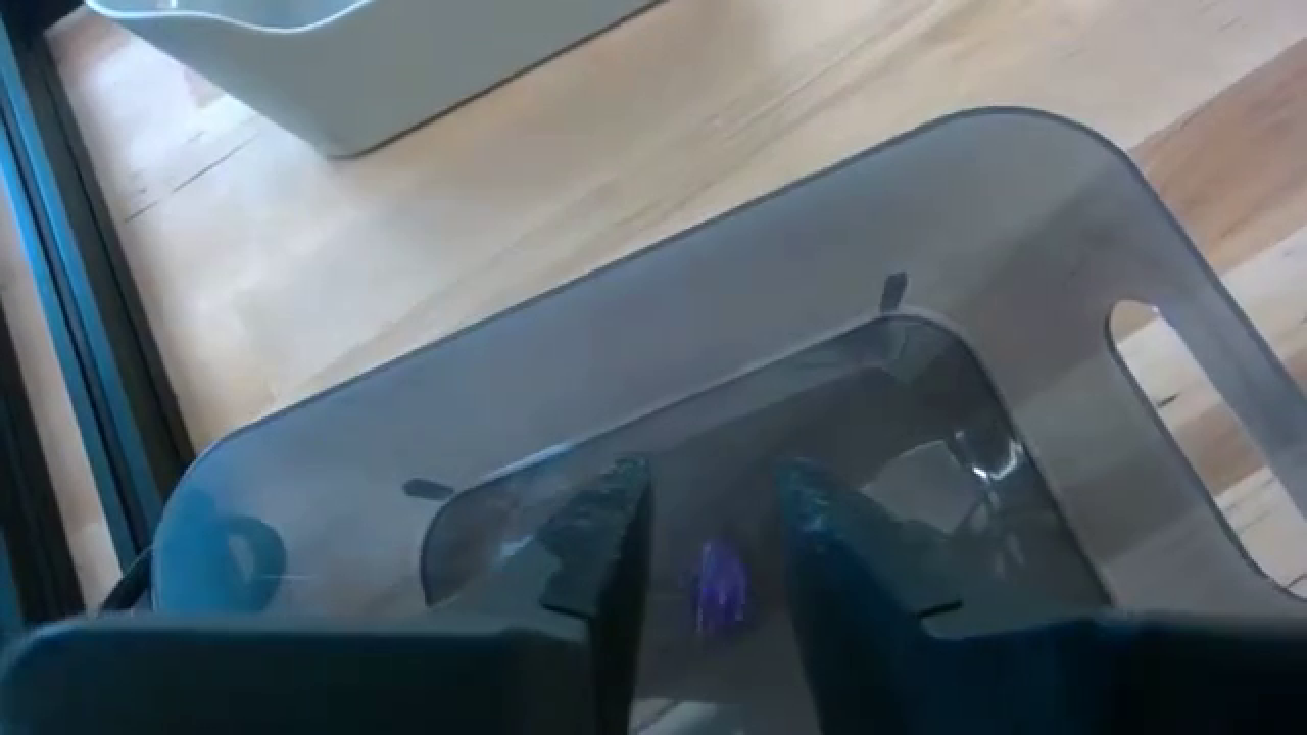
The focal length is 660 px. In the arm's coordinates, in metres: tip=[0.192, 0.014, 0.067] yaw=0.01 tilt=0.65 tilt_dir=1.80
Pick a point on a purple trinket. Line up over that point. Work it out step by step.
Purple trinket: at (717, 582)
Spot straight below the gripper: (742, 519)
Offset right in the picture ≈ -0.008 m
Offset up in the picture ≈ -0.017 m
Picture right, in the arm's axes = (cos(yaw), sin(yaw)) = (cos(0.01), sin(0.01)) = (1.000, 0.010)
Picture up, in the arm's axes = (-sin(yaw), cos(yaw)) = (-0.010, 1.000)
Move = offset right × picture right + offset up × picture up = -0.008 × (1.000, 0.010) + (-0.017) × (-0.010, 1.000) = (-0.008, -0.017) m
Target = tip + move = (0.192, 0.014) + (-0.008, -0.017) = (0.184, -0.003) m
Length of the move = √((-0.008)² + (-0.017)²) = 0.019 m
Already lined up (within 0.02 m)? 0.019 < 0.02, so yes
